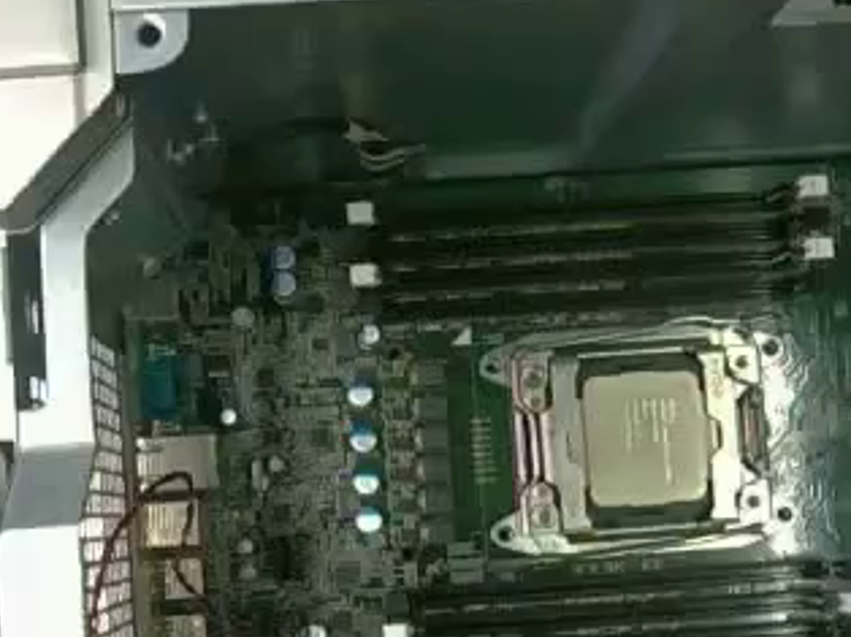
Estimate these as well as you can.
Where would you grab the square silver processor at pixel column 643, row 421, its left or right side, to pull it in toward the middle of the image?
left

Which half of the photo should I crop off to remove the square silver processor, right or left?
right

